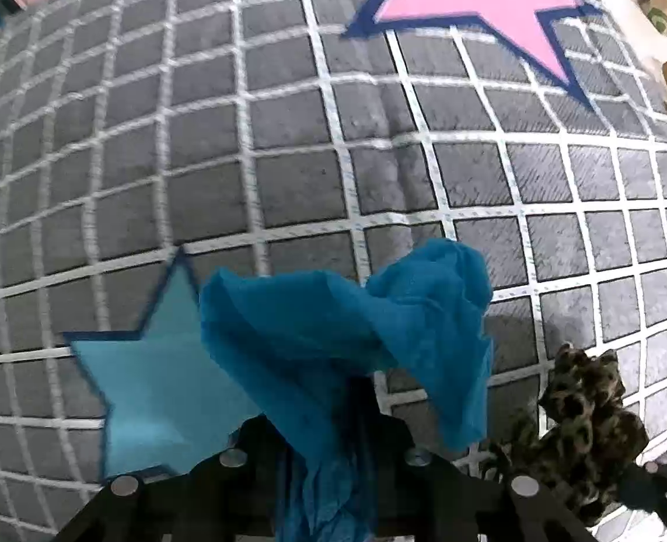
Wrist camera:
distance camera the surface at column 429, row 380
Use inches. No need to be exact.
3
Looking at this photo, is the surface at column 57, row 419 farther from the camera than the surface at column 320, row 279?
Yes.
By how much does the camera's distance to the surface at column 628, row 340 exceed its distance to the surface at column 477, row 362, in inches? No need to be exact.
3
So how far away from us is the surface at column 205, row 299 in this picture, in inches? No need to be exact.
3
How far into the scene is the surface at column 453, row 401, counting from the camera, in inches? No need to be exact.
3
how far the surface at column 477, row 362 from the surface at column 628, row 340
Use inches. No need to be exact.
6
